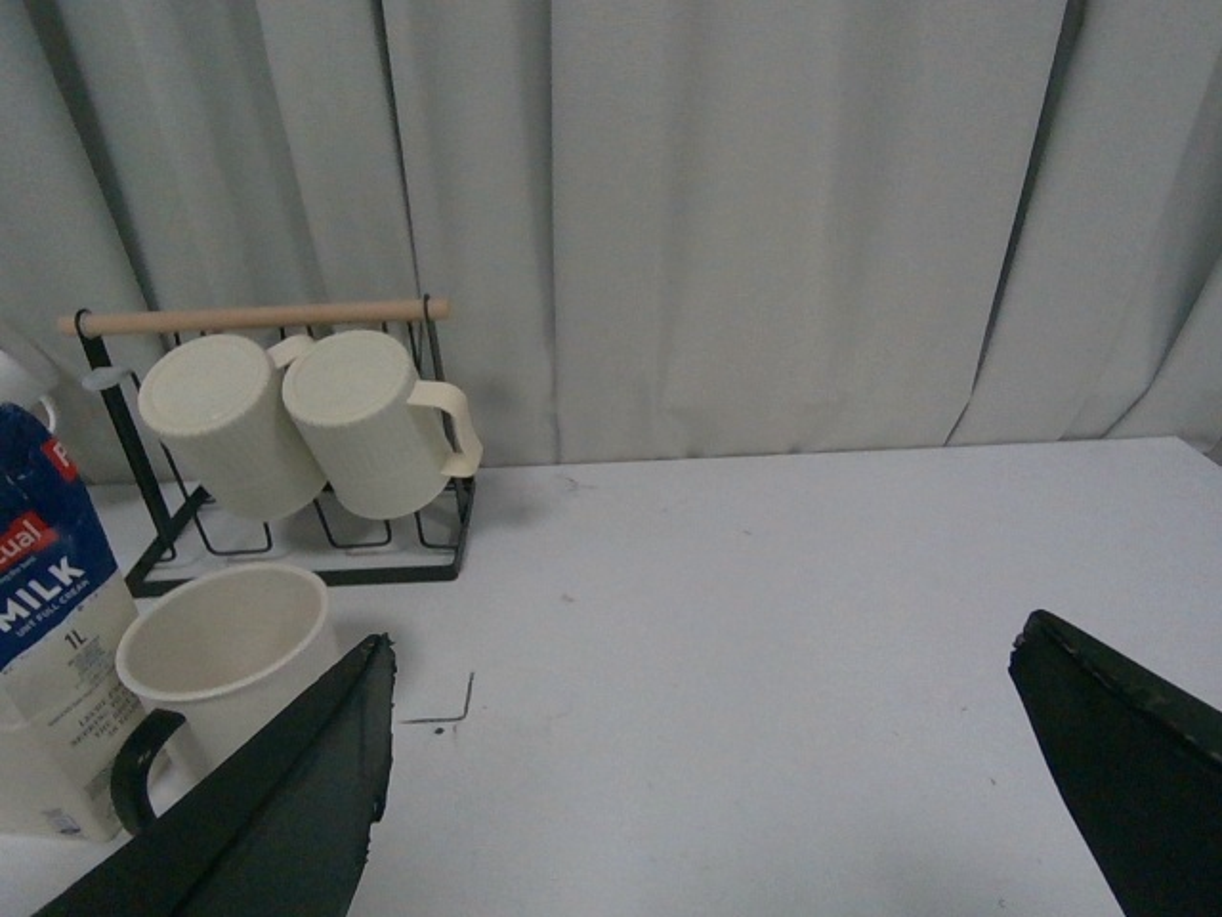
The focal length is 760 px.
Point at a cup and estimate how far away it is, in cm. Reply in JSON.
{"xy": [358, 400], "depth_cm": 42.2}
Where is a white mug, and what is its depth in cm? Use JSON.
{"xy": [210, 396], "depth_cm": 42.1}
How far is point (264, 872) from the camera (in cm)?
6.9
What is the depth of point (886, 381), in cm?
61.3
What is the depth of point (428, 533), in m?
0.552
